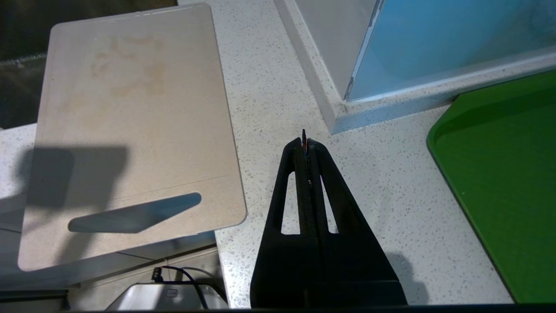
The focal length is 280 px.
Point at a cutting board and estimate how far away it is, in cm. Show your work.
Position in the image: (130, 130)
Edge pixels: (34, 149), (229, 115)
Apparent size = sqrt((229 - 34)**2 + (149 - 115)**2) = 198 px
True size ~ 24.4 cm
Depth = focal length * true size / apparent size = 280 * 24.4 / 198 = 34.5 cm
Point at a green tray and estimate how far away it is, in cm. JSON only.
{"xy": [500, 174], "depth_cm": 34.2}
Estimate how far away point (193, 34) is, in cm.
43.5
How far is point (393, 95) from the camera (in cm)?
34.7
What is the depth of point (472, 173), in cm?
34.2
